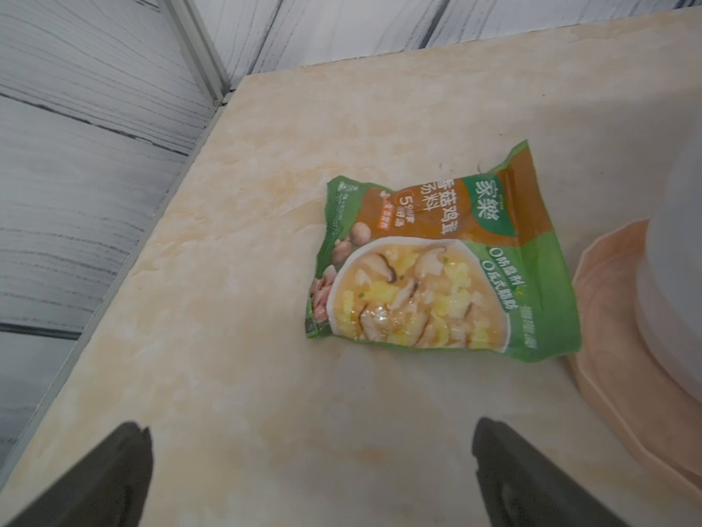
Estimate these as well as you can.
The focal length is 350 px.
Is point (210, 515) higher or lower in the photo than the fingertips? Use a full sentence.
Point (210, 515) is lower in the photo.
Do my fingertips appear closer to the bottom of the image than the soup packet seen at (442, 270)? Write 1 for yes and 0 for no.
1.
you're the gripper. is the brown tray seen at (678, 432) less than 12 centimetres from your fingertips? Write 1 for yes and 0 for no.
0
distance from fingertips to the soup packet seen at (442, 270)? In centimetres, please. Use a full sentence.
The gap from the gripper tips to the soup packet seen at (442, 270) is around 13.8 centimetres.
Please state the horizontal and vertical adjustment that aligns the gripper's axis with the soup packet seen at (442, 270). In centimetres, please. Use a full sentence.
The sideways and vertical offset from the gripper's axis to the soup packet seen at (442, 270) is 8.2 centimetres to the right and 2.1 centimetres down.
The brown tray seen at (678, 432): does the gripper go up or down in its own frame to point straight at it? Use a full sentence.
In the gripper frame, the vertical direction toward the brown tray seen at (678, 432) is down.
